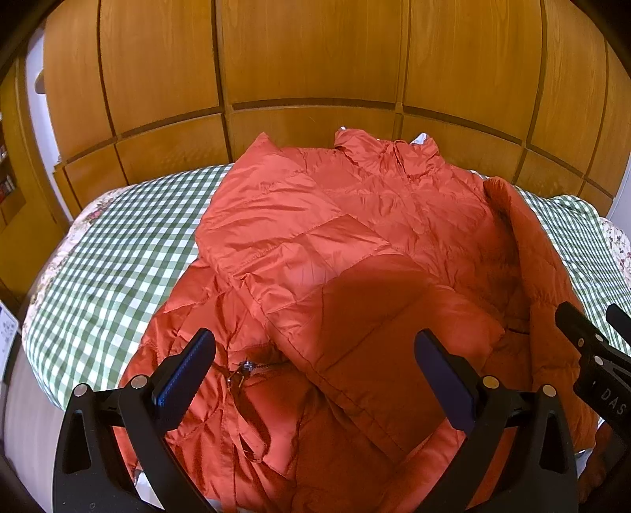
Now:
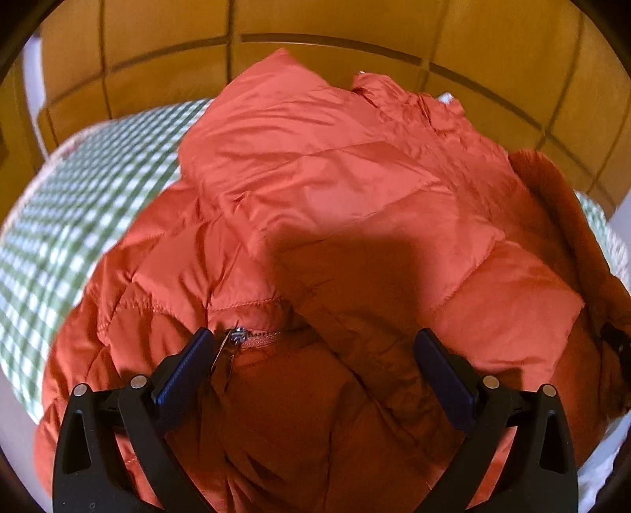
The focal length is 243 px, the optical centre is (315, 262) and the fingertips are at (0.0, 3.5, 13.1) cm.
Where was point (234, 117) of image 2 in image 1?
[233, 208]
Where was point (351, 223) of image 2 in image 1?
[317, 289]
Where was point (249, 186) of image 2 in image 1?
[248, 268]
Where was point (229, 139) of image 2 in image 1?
[232, 231]
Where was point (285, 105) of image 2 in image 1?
[269, 194]
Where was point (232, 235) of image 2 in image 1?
[241, 302]
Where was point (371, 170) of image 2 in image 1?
[332, 246]
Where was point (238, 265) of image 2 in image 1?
[245, 323]
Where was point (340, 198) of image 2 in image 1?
[309, 271]
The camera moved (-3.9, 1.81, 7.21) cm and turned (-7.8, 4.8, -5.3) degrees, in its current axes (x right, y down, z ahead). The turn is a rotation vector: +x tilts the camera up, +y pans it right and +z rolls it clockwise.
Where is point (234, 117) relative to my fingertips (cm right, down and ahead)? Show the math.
Same point in image 1: (233, 208)
Lens distortion: too large to triangulate
Estimated depth ~ 17.2 cm
Right of the camera ~ -6.9 cm
Down from the camera ~ -12.4 cm
From the fingertips = (right, down, depth) - fingertips = (-6.9, -12.4, 17.2) - (0.0, 3.5, 13.1) = (-6.9, -15.9, 4.1) cm
If I closed now, would that point be between the fingertips? no
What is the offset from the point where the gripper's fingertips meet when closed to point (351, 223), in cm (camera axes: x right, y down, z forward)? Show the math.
Same point in image 1: (317, 289)
Lens distortion: small
Without the rotation = (317, 289) rotated by (7.8, -4.8, 5.3) degrees = (296, 255)
Disparity in x = 296 - 351 = -55 px
Pixels from centre = 296 - 315 = -19 px
Depth = (focal length * move right - pixels from centre * move ahead) / disparity = (243 * (-3.9) - (-19) * 7.21) / (-55) = (-947.7 - (-136.99)) / (-55) = -810.71 / (-55) = 14.7 cm
Right of the camera = (x - centre x) * depth / focal length = (351 - 315) * 14.7 / 243 = 2.2 cm
Down from the camera = (y - centre y) * depth / focal length = (223 - 262) * 14.7 / 243 = -2.4 cm
From the fingertips = (right, down, depth) - fingertips = (2.2, -2.4, 14.7) - (0.0, 3.5, 13.1) = (2.2, -5.9, 1.6) cm
If I closed now, would that point be between the fingertips? no
